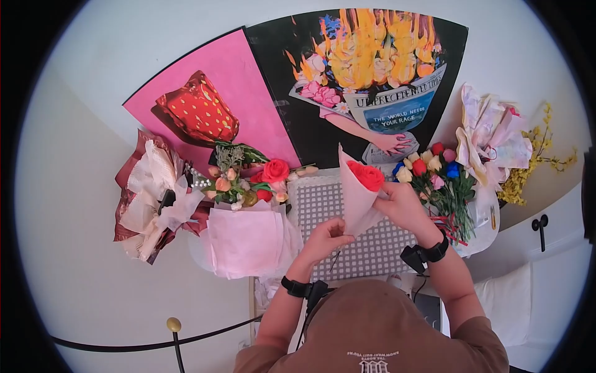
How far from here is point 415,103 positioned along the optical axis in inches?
15.55

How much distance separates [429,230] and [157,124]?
32.78 inches

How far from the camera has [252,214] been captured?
65.4cm

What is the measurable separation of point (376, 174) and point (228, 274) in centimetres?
56.5

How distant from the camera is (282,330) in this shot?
36.0 cm

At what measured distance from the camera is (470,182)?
46.8cm

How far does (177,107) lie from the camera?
399 millimetres

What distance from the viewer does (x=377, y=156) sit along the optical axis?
62.6cm

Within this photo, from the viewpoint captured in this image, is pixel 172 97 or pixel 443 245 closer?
pixel 443 245

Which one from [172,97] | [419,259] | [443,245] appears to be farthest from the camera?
[172,97]

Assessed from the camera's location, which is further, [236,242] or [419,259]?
[236,242]

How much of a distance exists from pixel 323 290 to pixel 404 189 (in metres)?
0.289

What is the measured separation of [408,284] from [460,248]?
2.558 ft

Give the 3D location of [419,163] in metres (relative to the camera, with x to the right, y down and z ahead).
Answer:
(0.370, -0.104, 0.539)

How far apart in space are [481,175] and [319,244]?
19.49 inches

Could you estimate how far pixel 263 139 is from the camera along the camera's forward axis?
22.02 inches

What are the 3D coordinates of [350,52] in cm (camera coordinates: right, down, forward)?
(8.9, -28.0, 29.1)

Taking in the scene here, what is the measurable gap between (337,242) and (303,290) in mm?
138

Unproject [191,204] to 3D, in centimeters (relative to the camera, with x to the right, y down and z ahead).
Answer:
(-32.2, 2.7, 47.3)

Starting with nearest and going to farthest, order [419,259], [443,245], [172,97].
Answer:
1. [443,245]
2. [419,259]
3. [172,97]

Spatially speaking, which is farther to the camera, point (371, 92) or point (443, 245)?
point (371, 92)

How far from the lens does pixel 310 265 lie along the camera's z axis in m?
0.421

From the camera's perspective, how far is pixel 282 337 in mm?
362
